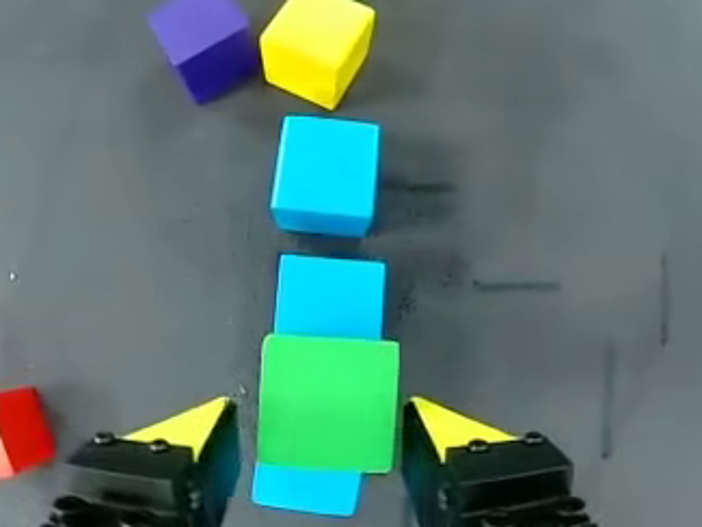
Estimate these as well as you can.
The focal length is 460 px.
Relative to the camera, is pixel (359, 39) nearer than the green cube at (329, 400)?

no

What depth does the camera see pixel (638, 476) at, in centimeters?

It's 15.3 cm away.

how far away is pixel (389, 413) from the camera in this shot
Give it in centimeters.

Close to 9.4 cm.

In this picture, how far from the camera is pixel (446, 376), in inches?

I'd estimate 6.1 in.

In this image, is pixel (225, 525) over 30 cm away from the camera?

no

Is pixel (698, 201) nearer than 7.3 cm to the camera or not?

no

